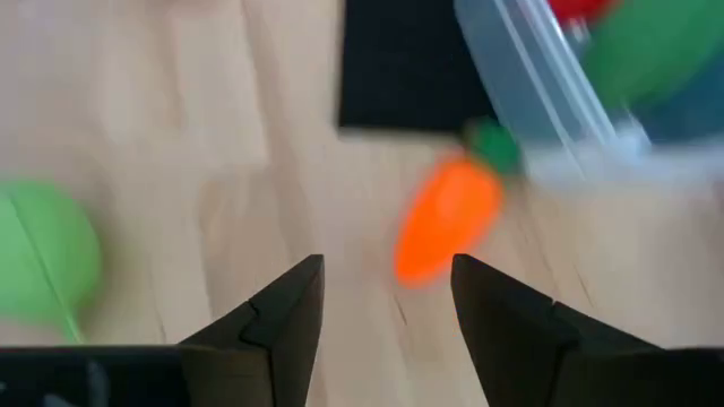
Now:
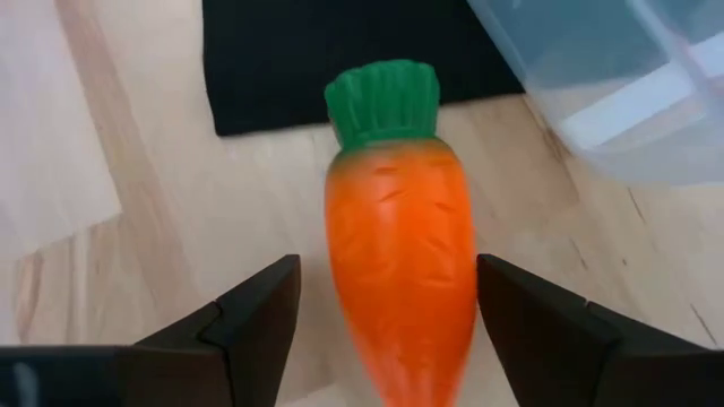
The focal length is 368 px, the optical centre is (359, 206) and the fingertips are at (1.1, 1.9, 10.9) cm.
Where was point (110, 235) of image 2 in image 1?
[261, 182]
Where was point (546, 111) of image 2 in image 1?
[524, 156]
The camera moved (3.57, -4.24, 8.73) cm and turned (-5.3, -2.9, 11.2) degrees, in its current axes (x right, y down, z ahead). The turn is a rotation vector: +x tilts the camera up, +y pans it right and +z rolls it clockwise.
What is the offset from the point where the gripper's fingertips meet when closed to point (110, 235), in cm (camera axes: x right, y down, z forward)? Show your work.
Same point in image 1: (261, 182)
Lens distortion: small
Corrected for the turn = (261, 182) rotated by (5.3, 2.9, -11.2) degrees = (274, 166)
Disparity in x = 274 − 110 = 164 px
Pixels from centre = 274 − 359 = -85 px
Depth = (focal length × move right − pixels from centre × move ahead) / disparity = (368 × 3.57 − (-85) × 8.73) / 164 = (1313.76 − (-742.05)) / 164 = 2055.81 / 164 = 12.5 cm
Right of the camera = (x − centre x) × depth / focal length = (110 − 359) × 12.5 / 368 = -8.5 cm
Down from the camera = (y − centre y) × depth / focal length = (235 − 206) × 12.5 / 368 = 1.0 cm
From the fingertips = (right, down, depth) − fingertips = (-8.5, 1.0, 12.5) − (1.1, 1.9, 10.9) = (-9.6, -0.9, 1.6) cm
Between the fingers? no
